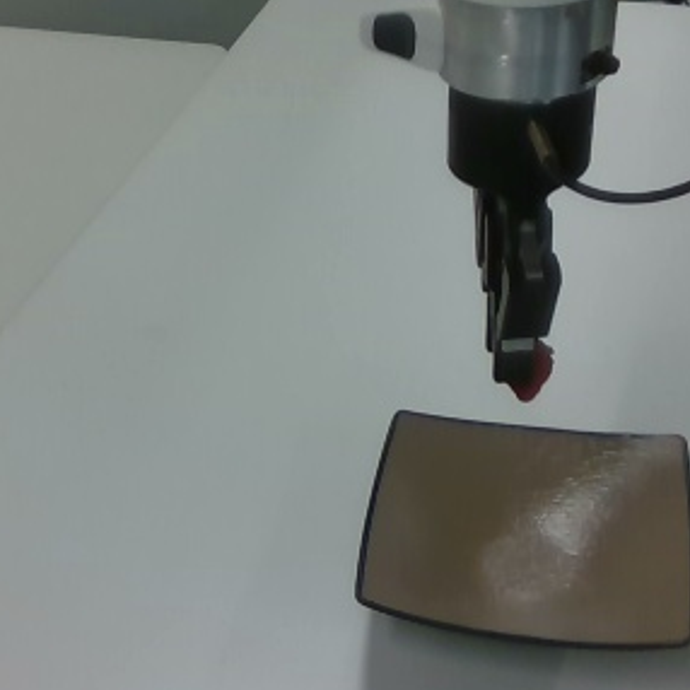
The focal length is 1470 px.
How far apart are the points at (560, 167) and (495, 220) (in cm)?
5.0
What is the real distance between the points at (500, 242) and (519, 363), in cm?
7.7
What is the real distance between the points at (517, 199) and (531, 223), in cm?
1.8
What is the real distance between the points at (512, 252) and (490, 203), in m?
0.046
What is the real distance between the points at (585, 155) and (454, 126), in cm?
6.9
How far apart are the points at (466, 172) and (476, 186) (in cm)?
0.9
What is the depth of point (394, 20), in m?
0.770
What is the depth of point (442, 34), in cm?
74.1
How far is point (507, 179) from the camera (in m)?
0.760
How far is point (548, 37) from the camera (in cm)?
70.8
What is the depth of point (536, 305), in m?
0.776
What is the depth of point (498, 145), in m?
0.752
